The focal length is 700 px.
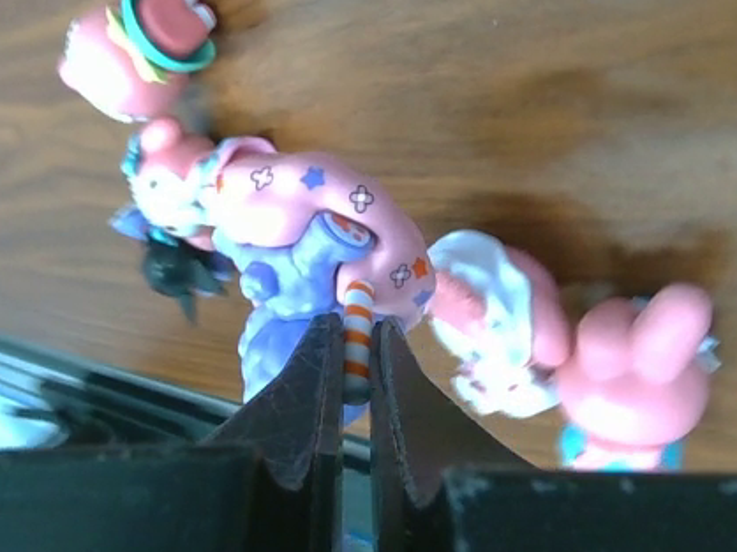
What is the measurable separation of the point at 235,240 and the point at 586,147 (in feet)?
0.346

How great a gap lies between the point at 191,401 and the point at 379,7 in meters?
0.318

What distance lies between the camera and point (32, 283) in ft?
1.597

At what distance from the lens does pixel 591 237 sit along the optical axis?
0.216m

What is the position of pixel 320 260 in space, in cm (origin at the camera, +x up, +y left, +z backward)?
(0.4, 1.1, -15.2)

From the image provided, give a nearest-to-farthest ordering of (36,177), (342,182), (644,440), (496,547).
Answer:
(496,547) < (342,182) < (644,440) < (36,177)

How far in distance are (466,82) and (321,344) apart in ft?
0.383

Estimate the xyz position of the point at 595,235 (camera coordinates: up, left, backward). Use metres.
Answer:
(0.013, -0.070, -0.215)

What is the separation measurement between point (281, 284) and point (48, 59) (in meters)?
0.232

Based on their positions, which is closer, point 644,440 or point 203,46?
point 644,440

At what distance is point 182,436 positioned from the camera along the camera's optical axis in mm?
466

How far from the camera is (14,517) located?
1.29 inches

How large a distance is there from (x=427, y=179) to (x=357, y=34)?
0.054 m

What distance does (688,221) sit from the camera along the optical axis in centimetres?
19.5

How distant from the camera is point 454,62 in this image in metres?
0.206

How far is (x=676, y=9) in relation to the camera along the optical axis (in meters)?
0.165

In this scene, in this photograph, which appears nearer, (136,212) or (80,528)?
(80,528)

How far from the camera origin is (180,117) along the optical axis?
0.291 metres

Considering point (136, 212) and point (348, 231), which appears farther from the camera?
point (136, 212)

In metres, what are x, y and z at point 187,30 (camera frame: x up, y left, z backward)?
(0.083, 0.061, -0.230)

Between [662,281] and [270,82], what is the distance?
15.0 cm

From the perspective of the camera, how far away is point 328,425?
0.088 metres

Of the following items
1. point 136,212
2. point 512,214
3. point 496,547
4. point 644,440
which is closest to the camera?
point 496,547
